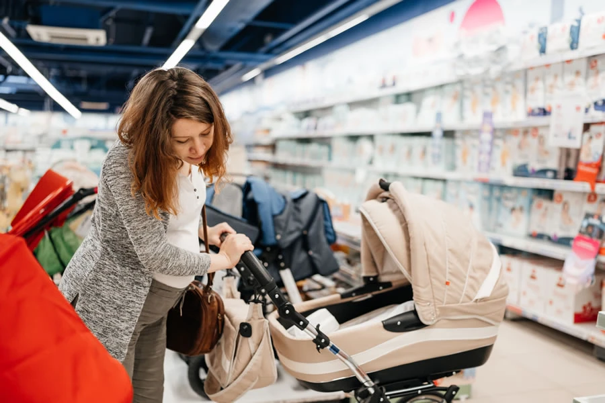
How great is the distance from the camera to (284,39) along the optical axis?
1036 cm

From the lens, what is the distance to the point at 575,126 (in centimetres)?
348

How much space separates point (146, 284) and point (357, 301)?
1.25 metres

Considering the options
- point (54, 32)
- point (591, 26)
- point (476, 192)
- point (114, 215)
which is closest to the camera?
point (114, 215)

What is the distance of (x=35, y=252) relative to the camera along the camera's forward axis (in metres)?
3.04

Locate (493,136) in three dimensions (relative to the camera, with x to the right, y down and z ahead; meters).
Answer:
(1.56, -0.53, 4.30)

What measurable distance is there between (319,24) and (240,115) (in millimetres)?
5269

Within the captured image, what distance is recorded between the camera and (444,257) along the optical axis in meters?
2.09

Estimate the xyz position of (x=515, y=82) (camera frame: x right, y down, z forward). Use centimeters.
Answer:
(168, -94, 414)

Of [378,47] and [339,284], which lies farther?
[378,47]

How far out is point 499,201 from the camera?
173 inches

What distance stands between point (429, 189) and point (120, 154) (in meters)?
4.01

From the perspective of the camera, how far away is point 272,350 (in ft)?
6.30

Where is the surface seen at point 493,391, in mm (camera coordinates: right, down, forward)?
(1067, 1063, 2936)

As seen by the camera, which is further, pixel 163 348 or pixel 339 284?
pixel 339 284

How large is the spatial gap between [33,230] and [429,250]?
1.94 metres

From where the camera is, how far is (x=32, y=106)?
25312 mm

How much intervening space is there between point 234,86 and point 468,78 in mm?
11806

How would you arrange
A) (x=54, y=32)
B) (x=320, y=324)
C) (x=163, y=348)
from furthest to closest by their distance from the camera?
1. (x=54, y=32)
2. (x=320, y=324)
3. (x=163, y=348)

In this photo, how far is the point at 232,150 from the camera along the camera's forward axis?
6.81 m

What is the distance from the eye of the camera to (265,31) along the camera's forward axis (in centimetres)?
1174

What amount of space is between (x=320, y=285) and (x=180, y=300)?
1.88m
